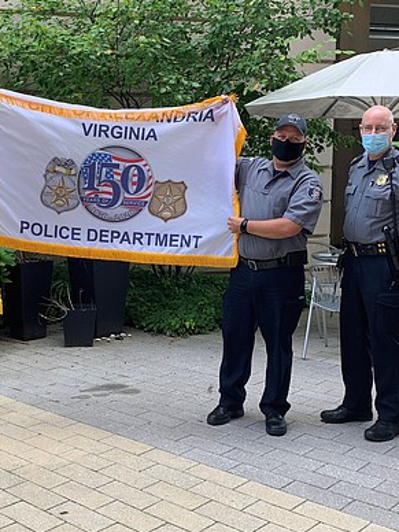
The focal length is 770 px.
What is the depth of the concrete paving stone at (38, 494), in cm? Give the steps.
Edges: (18, 484), (61, 507)
True span ≈ 26.2 cm
Span in pixels = √((61 − 18)² + (507 − 484)²) = 49 px
Depth = focal length × true span ÷ span in pixels = 770 × 26.2 ÷ 49 = 411.7 cm
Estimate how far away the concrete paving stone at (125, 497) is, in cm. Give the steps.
Edges: (96, 487), (152, 506)
True span ≈ 31.8 cm
Span in pixels = √((152 − 96)² + (506 − 487)²) = 59 px
Depth = focal length × true span ÷ span in pixels = 770 × 31.8 ÷ 59 = 415.0 cm
